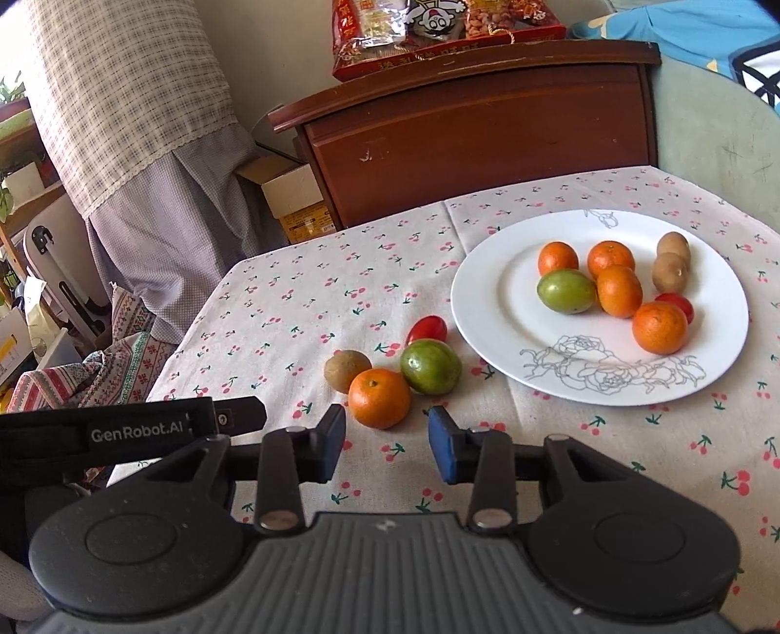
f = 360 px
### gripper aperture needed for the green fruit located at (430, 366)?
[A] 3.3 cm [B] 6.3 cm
A

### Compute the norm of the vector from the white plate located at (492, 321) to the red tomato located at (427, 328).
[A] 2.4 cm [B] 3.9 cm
B

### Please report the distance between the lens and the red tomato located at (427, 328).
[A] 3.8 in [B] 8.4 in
B

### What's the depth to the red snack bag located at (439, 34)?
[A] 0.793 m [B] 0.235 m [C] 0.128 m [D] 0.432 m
D

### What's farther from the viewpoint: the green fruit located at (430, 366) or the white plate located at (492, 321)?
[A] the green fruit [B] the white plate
B

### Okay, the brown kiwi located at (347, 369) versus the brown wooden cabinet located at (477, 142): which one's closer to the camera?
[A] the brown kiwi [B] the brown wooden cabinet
A

